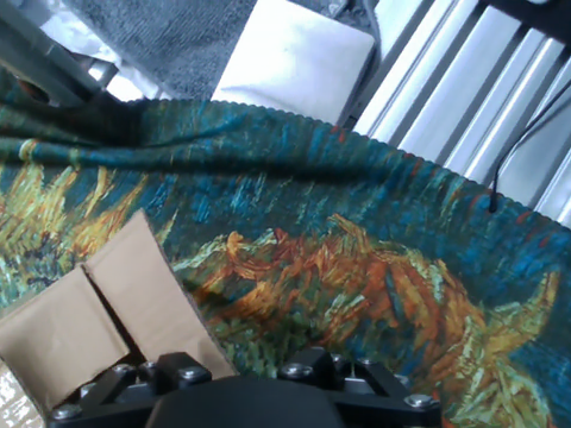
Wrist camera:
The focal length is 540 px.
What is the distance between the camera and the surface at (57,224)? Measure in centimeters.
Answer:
44.3 centimeters
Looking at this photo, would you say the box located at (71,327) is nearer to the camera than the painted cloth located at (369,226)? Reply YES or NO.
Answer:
YES
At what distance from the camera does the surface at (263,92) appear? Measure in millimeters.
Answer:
436 millimeters
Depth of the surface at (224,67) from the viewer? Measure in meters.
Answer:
0.450 meters
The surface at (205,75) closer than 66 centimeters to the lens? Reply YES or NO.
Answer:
YES
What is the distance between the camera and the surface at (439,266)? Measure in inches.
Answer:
17.3 inches
